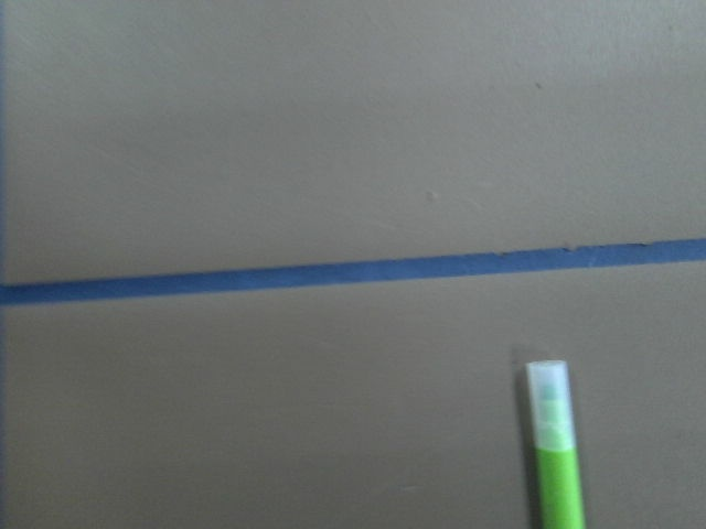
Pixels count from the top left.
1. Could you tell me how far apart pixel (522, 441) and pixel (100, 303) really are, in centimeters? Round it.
~20 cm
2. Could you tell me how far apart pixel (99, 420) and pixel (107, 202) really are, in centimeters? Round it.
~10 cm
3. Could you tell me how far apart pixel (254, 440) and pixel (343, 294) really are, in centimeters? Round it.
~8 cm
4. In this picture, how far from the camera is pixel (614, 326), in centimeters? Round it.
~24 cm
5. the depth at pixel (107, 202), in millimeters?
~243 mm
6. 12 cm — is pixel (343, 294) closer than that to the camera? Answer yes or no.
no
